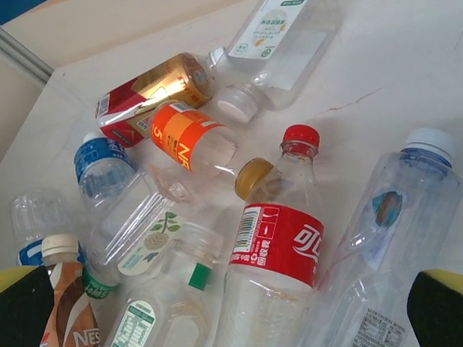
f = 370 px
- If this picture were rotated 180 degrees, would the blue-capped bottle at (105, 169) end up to the left or right of the orange-label bottle at (180, 125)?
- right
- With left and right reversed by mistake, which of the orange-label bottle at (180, 125) or the blue-capped bottle at (105, 169) would be picked as 'the one on the right'?
- the blue-capped bottle
